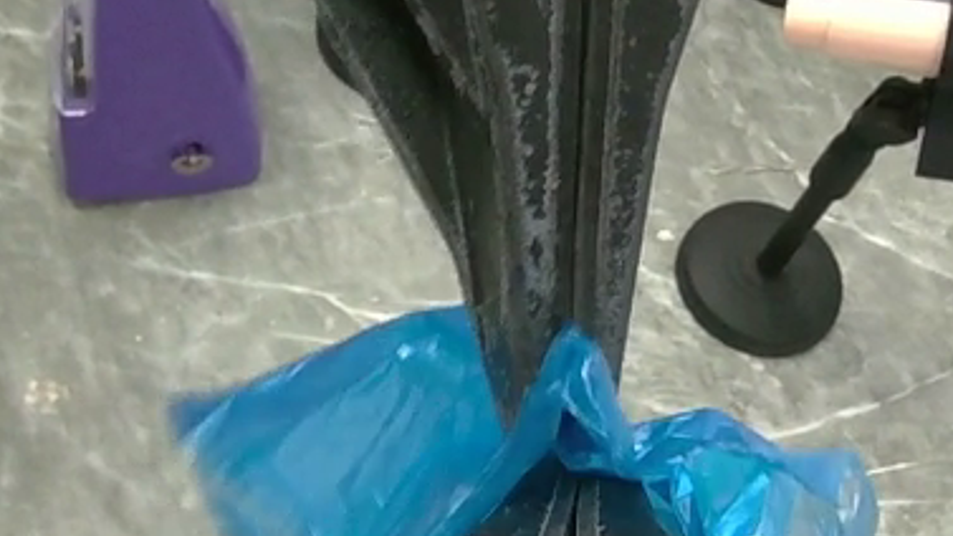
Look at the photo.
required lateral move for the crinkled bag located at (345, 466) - Left.
